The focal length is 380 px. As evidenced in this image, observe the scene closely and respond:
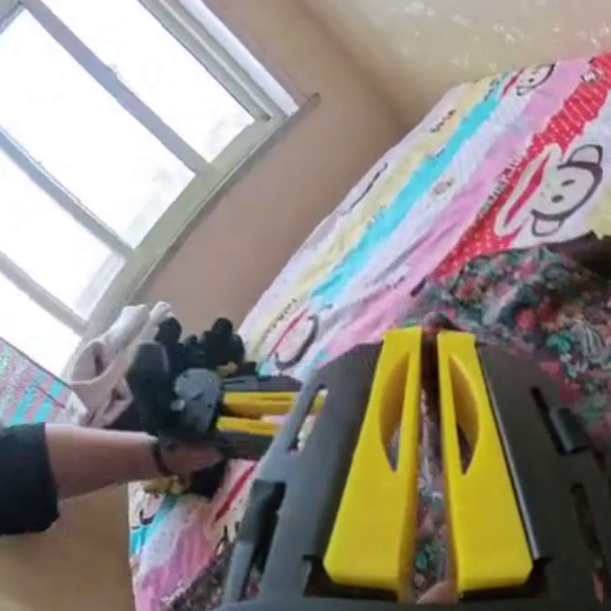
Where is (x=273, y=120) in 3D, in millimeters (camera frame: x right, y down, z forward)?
(-142, -654, 1338)

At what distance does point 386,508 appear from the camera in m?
0.06

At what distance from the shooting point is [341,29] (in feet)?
3.77

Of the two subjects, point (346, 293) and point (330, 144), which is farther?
point (330, 144)

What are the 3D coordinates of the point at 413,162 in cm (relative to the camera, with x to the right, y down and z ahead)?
(22.8, -33.2, 83.2)

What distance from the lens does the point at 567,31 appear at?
58.5cm

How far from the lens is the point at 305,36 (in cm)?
119.9

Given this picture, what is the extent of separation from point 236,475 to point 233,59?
1357 mm

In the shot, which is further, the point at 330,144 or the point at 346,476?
the point at 330,144

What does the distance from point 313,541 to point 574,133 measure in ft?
2.10

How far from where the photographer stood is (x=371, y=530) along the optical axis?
6.1 cm

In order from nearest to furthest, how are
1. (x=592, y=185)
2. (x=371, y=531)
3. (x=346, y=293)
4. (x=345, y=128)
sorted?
(x=371, y=531)
(x=592, y=185)
(x=346, y=293)
(x=345, y=128)

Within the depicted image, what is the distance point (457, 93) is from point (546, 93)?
38.6 cm

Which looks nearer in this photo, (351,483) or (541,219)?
(351,483)

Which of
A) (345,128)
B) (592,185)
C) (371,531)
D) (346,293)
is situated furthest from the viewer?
(345,128)

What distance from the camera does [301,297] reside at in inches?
31.37

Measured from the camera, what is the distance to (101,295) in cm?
135.5

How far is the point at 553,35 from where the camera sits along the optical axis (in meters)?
0.62

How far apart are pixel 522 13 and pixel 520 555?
1013mm

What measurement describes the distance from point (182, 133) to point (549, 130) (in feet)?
4.08

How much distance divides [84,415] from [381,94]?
52.26 inches

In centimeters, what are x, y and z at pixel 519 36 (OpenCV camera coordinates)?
(44.4, -65.9, 70.0)

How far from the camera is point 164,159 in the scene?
1.35 m
